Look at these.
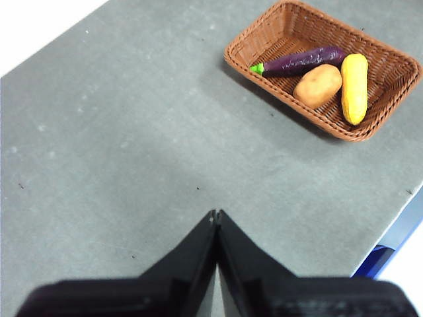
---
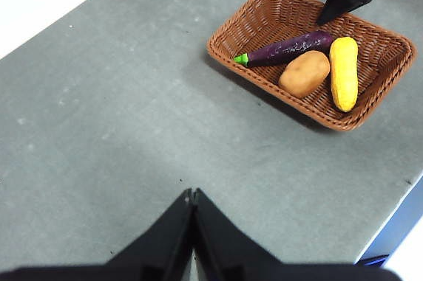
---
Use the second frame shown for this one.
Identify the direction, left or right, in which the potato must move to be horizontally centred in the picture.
left
